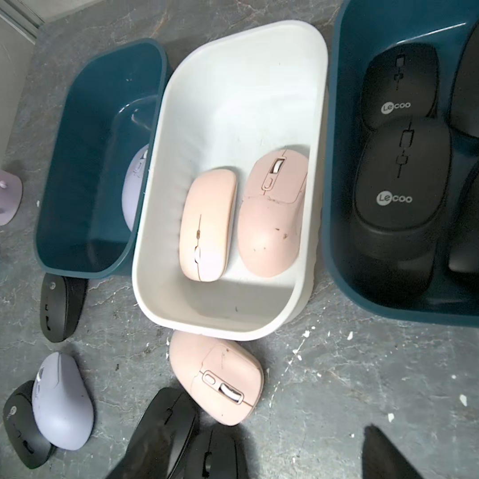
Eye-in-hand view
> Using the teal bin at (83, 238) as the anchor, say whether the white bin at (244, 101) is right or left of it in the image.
right
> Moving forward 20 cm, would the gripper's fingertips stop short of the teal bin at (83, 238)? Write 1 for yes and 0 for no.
1
